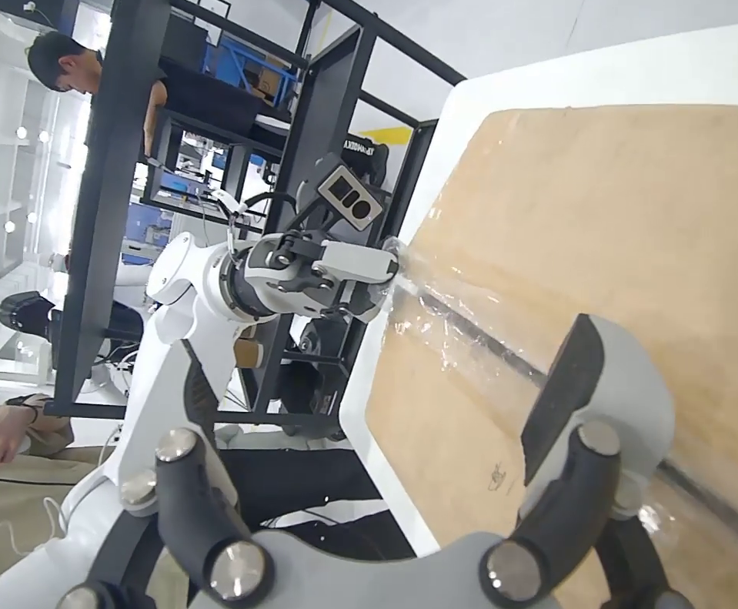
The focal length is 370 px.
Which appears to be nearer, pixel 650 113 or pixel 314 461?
pixel 650 113

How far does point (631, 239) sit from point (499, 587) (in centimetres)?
14.3

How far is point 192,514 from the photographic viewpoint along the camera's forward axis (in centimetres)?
6.7

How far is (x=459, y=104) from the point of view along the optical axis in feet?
1.710

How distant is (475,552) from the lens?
5.9cm

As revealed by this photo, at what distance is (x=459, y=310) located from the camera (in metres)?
0.225

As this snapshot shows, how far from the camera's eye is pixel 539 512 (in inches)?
2.54

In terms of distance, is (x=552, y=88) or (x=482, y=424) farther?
(x=552, y=88)

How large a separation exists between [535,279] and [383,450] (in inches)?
6.40

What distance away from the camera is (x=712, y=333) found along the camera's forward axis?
4.47 inches

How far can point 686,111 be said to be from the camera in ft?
0.431

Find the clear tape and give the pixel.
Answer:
[451,339]

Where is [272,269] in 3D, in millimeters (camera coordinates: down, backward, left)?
(-22, -268, 70)

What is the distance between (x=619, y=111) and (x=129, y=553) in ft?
0.733

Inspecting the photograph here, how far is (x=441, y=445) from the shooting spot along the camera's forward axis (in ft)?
0.721

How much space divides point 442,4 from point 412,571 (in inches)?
90.66

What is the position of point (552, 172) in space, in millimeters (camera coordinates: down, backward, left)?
(-66, -183, -93)

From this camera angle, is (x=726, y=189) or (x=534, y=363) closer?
(x=726, y=189)
